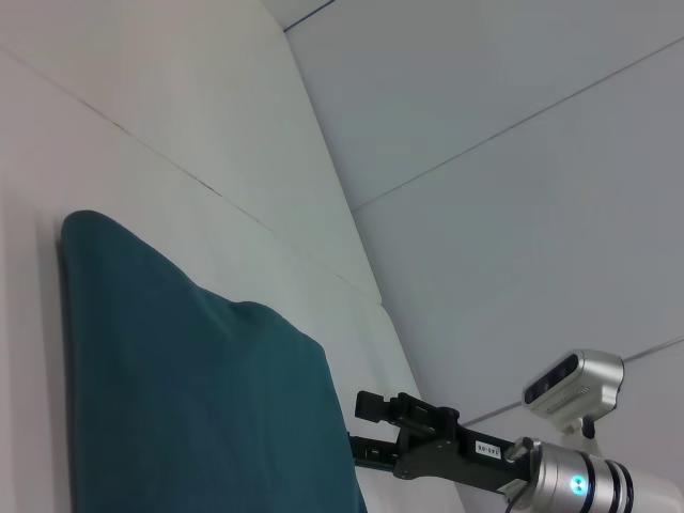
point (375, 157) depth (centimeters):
108
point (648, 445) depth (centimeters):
82
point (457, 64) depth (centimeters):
106
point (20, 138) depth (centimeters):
36
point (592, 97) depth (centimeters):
97
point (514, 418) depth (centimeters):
90
